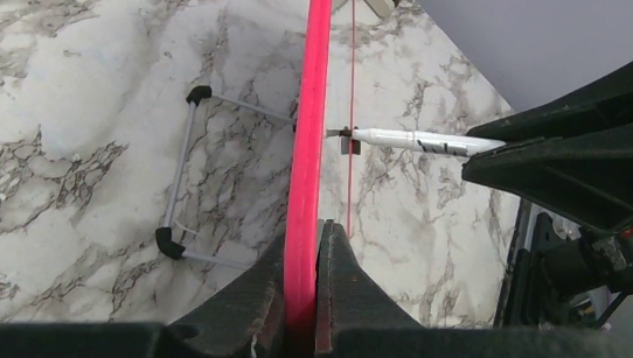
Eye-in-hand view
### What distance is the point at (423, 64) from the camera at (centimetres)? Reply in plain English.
The distance from the camera to the point at (423, 64) is 69.8 centimetres.

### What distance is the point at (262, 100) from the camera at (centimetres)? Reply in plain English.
The distance from the camera to the point at (262, 100) is 47.5 centimetres.

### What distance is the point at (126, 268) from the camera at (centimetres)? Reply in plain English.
The distance from the camera to the point at (126, 268) is 33.3 centimetres.

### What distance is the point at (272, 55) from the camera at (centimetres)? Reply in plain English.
The distance from the camera to the point at (272, 55) is 51.5 centimetres.

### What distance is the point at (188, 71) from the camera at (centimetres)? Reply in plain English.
The distance from the camera to the point at (188, 71) is 43.9 centimetres.

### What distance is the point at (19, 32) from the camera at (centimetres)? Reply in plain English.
The distance from the camera to the point at (19, 32) is 36.4 centimetres.

